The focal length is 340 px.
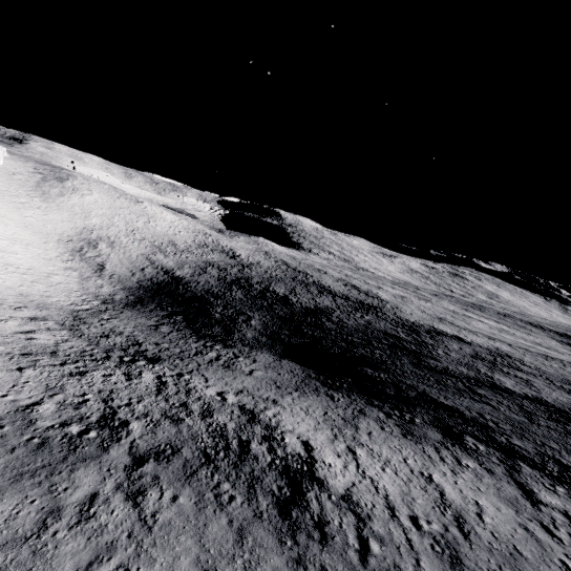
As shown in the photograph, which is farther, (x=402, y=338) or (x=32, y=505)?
(x=402, y=338)

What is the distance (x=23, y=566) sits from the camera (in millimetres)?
8440

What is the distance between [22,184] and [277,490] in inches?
3500

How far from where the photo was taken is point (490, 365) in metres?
50.0

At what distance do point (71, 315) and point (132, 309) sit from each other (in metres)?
11.2

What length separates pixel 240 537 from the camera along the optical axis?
11.4 metres

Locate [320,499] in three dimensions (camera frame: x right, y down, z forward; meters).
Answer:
(1.48, 9.16, 14.70)

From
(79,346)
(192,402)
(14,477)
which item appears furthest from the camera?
(79,346)

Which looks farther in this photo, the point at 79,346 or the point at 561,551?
the point at 79,346

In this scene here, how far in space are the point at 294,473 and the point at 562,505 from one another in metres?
14.8

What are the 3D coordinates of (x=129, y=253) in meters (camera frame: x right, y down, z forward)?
(-35.15, -7.15, 74.09)

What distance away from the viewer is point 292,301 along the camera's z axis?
7159 cm

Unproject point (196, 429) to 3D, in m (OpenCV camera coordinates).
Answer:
(-4.86, 7.88, 18.34)

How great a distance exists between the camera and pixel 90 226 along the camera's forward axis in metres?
76.3

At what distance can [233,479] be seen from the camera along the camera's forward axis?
1459 cm

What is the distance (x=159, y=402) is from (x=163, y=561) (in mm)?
11989

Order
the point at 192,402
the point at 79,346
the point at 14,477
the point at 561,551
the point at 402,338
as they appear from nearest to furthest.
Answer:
1. the point at 14,477
2. the point at 561,551
3. the point at 192,402
4. the point at 79,346
5. the point at 402,338

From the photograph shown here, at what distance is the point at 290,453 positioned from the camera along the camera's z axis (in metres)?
18.1

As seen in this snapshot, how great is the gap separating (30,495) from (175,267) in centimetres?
6910

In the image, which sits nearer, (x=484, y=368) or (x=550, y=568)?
(x=550, y=568)

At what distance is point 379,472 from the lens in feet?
59.7

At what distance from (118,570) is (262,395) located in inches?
715

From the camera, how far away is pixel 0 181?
68.5 m
